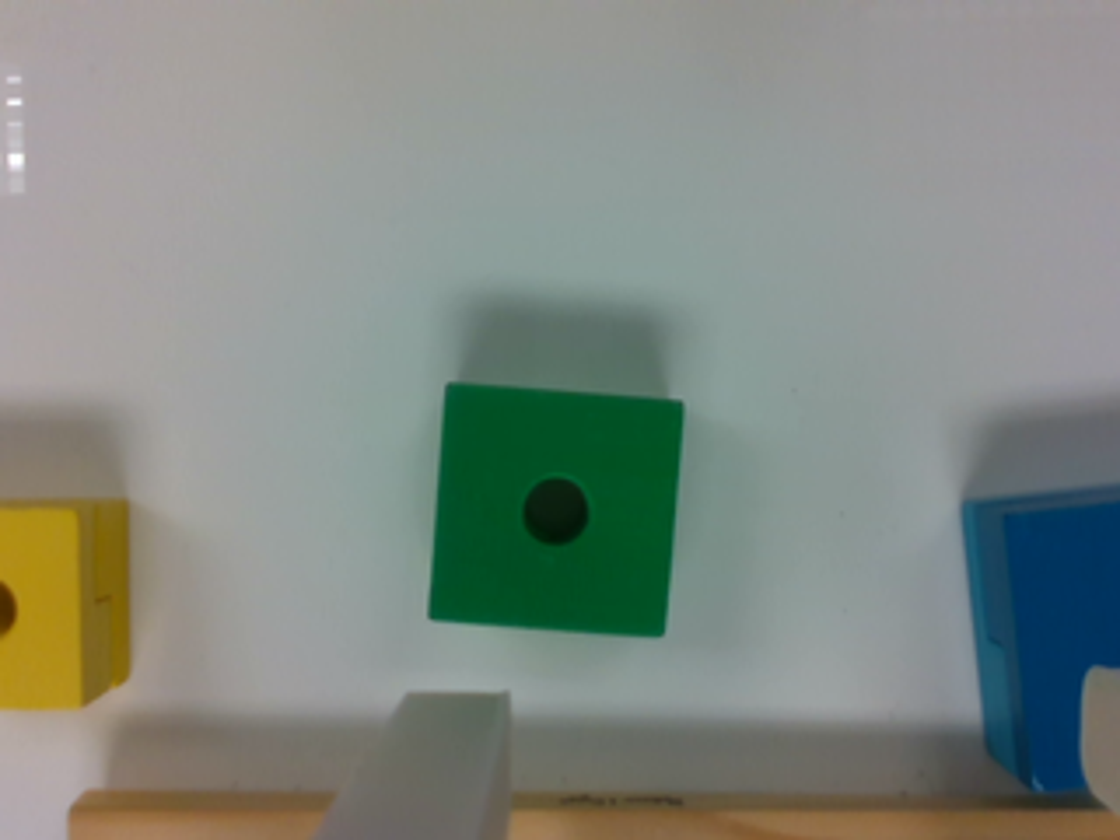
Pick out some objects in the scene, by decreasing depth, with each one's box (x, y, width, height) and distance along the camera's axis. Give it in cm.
green cube block: [430, 385, 252, 252], 28.6 cm
blue block: [962, 486, 158, 305], 26.7 cm
yellow block: [0, 500, 130, 210], 26.7 cm

